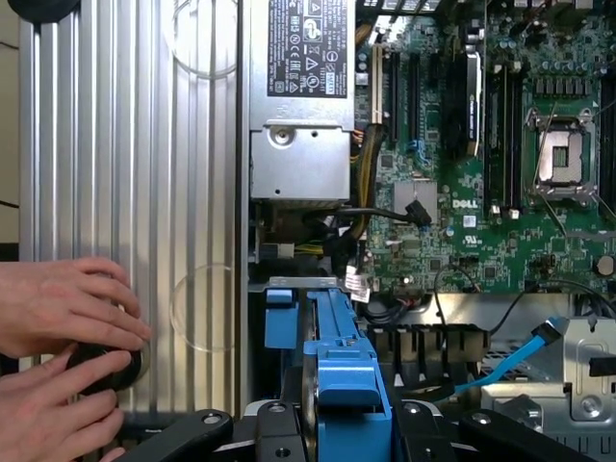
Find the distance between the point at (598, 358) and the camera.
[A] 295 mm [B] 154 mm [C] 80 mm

A

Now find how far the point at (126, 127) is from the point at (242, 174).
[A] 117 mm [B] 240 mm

B

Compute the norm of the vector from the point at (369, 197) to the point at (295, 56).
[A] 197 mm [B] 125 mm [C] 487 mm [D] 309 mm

B

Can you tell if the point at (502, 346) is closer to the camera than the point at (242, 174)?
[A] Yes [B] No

B

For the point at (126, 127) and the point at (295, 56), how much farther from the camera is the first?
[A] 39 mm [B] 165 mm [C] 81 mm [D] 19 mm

B

